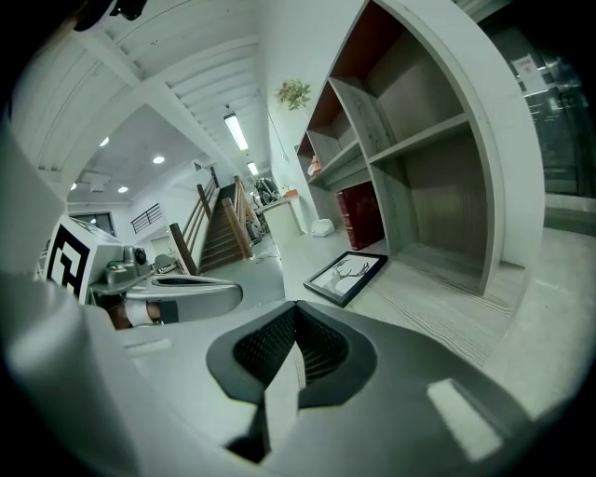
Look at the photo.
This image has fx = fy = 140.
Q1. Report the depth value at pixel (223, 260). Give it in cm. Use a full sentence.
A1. Pixel (223, 260) has a depth from the camera of 282.6 cm.

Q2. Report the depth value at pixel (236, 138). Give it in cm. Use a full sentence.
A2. Pixel (236, 138) has a depth from the camera of 215.4 cm.

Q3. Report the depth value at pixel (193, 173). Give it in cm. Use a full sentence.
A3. Pixel (193, 173) has a depth from the camera of 340.2 cm.

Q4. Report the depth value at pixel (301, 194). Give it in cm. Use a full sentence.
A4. Pixel (301, 194) has a depth from the camera of 177.1 cm.

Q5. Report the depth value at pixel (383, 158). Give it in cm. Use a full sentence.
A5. Pixel (383, 158) has a depth from the camera of 28.7 cm.

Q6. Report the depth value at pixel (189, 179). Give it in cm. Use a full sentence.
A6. Pixel (189, 179) has a depth from the camera of 327.4 cm.

